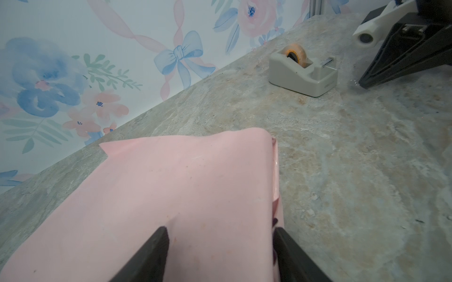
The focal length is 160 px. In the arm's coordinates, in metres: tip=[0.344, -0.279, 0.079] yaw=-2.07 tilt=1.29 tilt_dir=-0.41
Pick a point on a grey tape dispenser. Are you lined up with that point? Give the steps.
Grey tape dispenser: pixel (303, 73)
Spot straight below the gripper: (221, 236)
Offset right in the image ≈ 0.134 m
Offset up in the image ≈ 0.238 m
Image right, in the arm's axes = (cos(yaw), sin(yaw)) = (cos(-2.07), sin(-2.07)) = (-0.479, -0.878)
Image up, in the arm's axes = (-sin(yaw), cos(yaw)) = (0.878, -0.479)
Move = offset right * image right + offset up * image up = 0.134 * (-0.479, -0.878) + 0.238 * (0.878, -0.479) = (0.145, -0.232) m
New position = tip + move = (0.344, -0.279) + (0.145, -0.232) = (0.489, -0.511) m
Distance to move = sqrt(0.145^2 + (-0.232)^2) = 0.274 m
Lined up (within 0.02 m)? 0.274 >= 0.02, so no
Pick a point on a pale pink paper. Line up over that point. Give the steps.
Pale pink paper: pixel (183, 182)
Spot straight below the gripper: (221, 236)
Offset right in the image ≈ -0.030 m
Offset up in the image ≈ 0.037 m
Image right, in the arm's axes = (cos(yaw), sin(yaw)) = (cos(-2.07), sin(-2.07)) = (-0.479, -0.878)
Image up, in the arm's axes = (-sin(yaw), cos(yaw)) = (0.878, -0.479)
Move = offset right * image right + offset up * image up = -0.030 * (-0.479, -0.878) + 0.037 * (0.878, -0.479) = (0.047, 0.009) m
New position = tip + move = (0.344, -0.279) + (0.047, 0.009) = (0.391, -0.270) m
Distance to move = sqrt(0.047^2 + 0.009^2) = 0.048 m
Lined up to begin with (within 0.02 m)? 0.048 >= 0.02, so no
